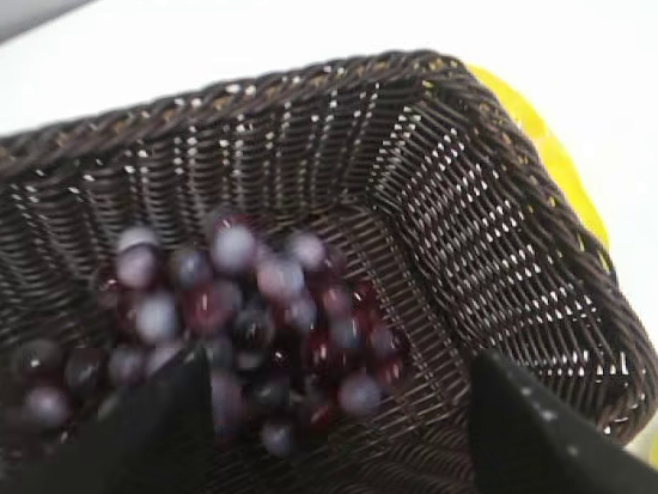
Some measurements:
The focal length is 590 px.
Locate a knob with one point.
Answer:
I can't see the knob here.
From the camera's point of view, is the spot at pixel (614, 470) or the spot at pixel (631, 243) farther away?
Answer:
The spot at pixel (631, 243) sits farther back.
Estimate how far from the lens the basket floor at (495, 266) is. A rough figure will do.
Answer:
Estimated at 30 cm.
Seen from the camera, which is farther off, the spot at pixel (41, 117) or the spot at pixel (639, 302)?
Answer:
The spot at pixel (639, 302) is farther.
